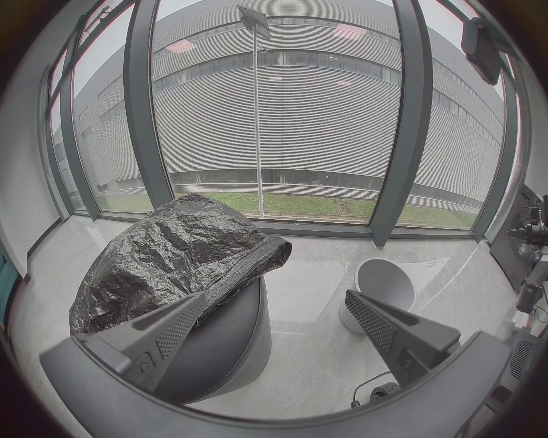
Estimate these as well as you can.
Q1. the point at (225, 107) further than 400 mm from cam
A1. Yep.

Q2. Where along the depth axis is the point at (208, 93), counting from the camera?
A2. Roughly 576 mm.

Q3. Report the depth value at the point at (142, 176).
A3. Roughly 703 mm.

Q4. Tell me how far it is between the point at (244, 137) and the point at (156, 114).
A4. Roughly 606 mm.

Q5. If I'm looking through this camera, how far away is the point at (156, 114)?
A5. Roughly 624 mm.

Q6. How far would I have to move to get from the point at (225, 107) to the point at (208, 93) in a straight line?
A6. Roughly 128 mm.

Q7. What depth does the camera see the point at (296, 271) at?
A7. Roughly 713 mm.

